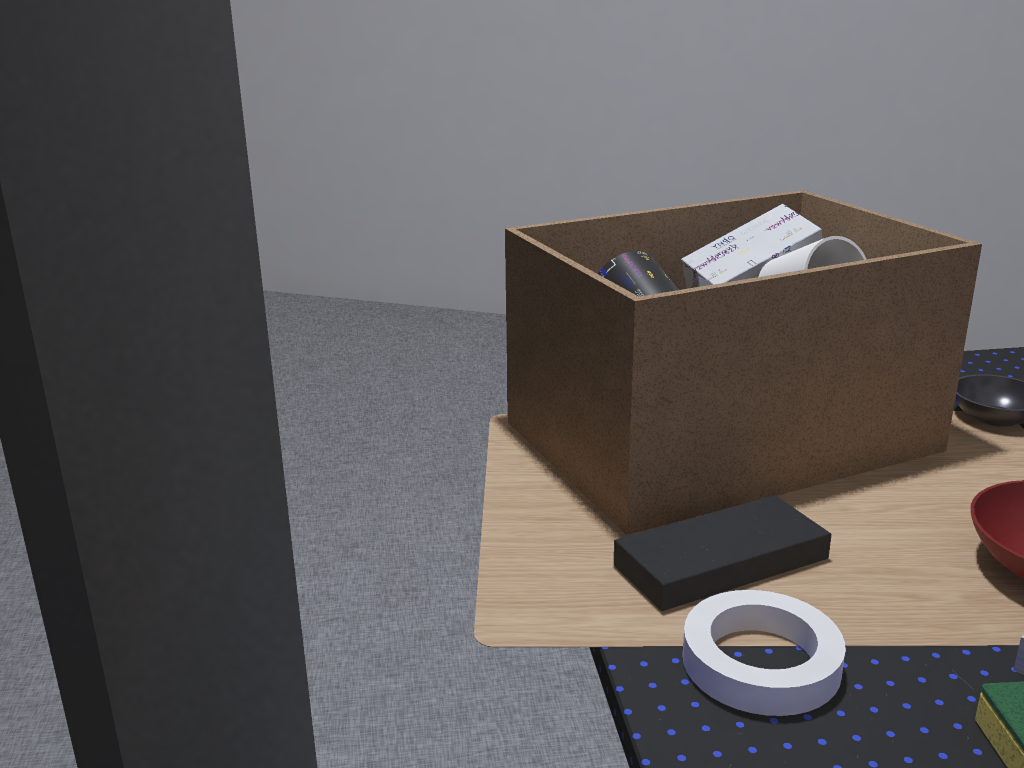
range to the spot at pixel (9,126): 377 mm
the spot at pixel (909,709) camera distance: 703 mm
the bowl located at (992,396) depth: 1153 mm
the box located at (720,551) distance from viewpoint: 840 mm
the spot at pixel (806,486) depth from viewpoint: 988 mm
